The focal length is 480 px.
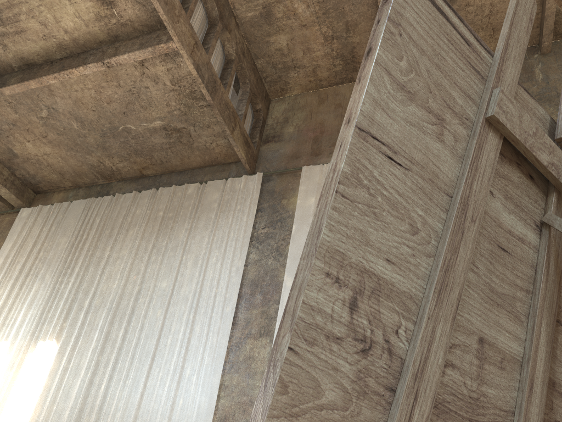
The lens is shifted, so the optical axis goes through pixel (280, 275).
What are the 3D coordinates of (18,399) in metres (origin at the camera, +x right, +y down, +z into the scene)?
(-5.56, 2.60, 10.20)

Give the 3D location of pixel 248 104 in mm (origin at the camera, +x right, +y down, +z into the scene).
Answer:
(-775, -4136, 11638)

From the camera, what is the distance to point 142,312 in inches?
406

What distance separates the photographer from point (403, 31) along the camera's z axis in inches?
21.4

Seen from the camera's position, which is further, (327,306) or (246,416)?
(246,416)

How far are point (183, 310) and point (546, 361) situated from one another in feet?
31.6

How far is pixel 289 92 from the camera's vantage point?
1278cm

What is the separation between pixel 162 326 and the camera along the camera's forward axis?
9.89m

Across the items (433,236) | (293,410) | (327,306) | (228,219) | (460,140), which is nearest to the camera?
(293,410)

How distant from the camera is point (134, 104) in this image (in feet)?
36.1

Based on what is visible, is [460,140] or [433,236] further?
[460,140]

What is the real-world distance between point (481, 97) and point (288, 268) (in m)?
8.97

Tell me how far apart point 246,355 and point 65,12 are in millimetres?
7442

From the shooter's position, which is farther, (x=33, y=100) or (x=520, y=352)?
(x=33, y=100)

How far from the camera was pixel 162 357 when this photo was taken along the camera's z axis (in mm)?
9524

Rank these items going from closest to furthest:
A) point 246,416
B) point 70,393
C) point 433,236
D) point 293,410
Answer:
point 293,410 → point 433,236 → point 246,416 → point 70,393

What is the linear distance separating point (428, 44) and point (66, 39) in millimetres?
11245

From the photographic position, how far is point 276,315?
9.31 meters

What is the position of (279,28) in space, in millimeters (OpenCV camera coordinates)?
(-32, -5797, 11286)

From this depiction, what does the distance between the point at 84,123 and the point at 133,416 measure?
7.21 meters

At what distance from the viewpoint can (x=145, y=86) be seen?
415 inches

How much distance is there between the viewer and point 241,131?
1113 centimetres

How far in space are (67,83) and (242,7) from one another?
430 cm
